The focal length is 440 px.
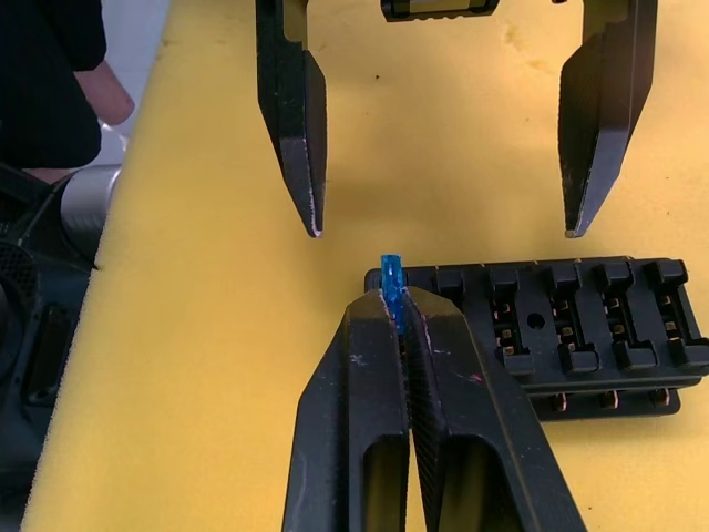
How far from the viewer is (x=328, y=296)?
153mm

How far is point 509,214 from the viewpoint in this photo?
16.4 cm

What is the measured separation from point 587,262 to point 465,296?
4.1 cm

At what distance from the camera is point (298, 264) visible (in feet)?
0.521

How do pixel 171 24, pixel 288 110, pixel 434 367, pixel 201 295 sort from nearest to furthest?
pixel 434 367 < pixel 288 110 < pixel 201 295 < pixel 171 24

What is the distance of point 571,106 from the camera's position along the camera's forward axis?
0.413 feet

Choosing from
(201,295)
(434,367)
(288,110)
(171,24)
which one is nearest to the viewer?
(434,367)

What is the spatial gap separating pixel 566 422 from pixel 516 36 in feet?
0.550

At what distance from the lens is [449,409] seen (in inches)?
2.40

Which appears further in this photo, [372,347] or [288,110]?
[288,110]

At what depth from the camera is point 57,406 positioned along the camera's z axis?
148 millimetres

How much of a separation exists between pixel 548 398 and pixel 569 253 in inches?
2.23

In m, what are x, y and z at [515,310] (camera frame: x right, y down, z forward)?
(0.047, 0.013, 0.128)

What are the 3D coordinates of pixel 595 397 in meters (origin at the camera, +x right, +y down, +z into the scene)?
(0.071, 0.039, 0.129)

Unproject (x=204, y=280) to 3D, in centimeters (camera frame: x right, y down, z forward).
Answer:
(-5.5, 0.5, 16.0)

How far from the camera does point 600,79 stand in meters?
0.111

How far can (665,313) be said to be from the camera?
128 mm

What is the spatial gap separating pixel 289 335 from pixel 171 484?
5.7 cm

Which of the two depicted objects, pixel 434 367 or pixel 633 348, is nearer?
pixel 434 367

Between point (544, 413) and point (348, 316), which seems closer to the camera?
point (348, 316)

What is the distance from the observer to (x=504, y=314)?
0.428ft

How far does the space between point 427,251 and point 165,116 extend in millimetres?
131
